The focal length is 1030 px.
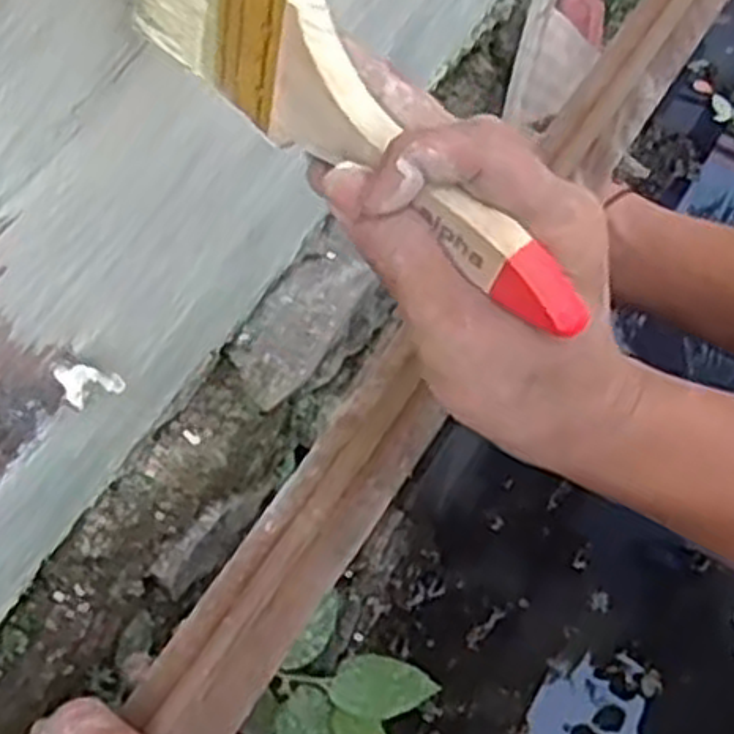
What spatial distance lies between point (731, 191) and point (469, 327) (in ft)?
2.34

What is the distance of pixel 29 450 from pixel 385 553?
0.37 metres

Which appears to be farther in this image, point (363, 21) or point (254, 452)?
point (254, 452)

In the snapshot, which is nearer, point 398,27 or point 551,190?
point 551,190

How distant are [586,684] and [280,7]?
22.57 inches

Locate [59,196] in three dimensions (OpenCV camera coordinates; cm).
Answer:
(-11.6, -6.5, 38.6)

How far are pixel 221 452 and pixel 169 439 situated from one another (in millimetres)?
31

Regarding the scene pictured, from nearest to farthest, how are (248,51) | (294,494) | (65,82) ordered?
(248,51)
(65,82)
(294,494)

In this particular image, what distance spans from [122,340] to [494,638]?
404mm

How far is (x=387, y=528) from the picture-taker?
30.47 inches

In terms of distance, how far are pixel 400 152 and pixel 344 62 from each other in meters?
0.04

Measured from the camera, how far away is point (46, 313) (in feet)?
1.37

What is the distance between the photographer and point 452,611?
0.76m

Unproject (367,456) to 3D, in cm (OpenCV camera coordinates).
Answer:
(0.0, 3.7, 42.9)

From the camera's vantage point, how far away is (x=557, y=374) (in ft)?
1.02

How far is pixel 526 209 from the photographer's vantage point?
292 mm

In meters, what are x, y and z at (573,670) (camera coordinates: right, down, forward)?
(0.146, 0.212, 0.742)

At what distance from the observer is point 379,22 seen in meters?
0.55

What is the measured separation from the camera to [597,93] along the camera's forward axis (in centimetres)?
51.9

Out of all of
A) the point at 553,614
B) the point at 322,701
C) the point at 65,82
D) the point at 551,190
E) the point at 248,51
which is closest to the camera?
the point at 551,190

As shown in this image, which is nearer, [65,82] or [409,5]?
[65,82]

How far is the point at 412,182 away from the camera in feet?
0.95

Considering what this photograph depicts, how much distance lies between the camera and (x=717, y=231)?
66.1 cm
